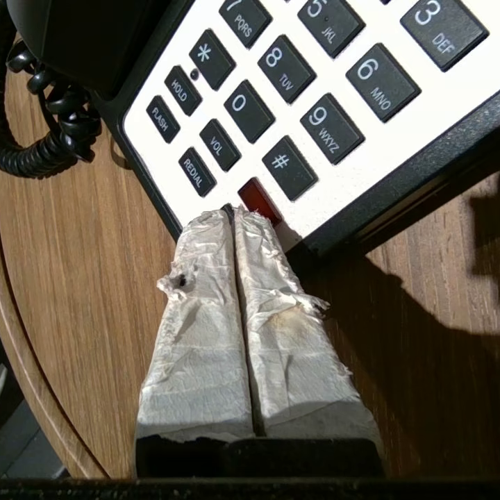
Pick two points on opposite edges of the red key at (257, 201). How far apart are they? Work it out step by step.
Real span ≈ 1.5 cm
Opposite edges: (245, 185), (276, 226)
Apparent span = √((276 - 245)² + (226 - 185)²) = 51 px
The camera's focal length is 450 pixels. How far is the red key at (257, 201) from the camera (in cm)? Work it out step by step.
Depth = focal length · real span / apparent span = 450 · 1.5 / 51 = 13.2 cm
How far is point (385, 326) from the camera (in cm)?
14.8
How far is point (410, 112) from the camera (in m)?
0.099
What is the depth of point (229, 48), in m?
0.127
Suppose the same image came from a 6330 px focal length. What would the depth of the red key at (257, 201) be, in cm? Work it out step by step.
Depth = focal length · real span / apparent span = 6330 · 1.5 / 51 = 186.2 cm
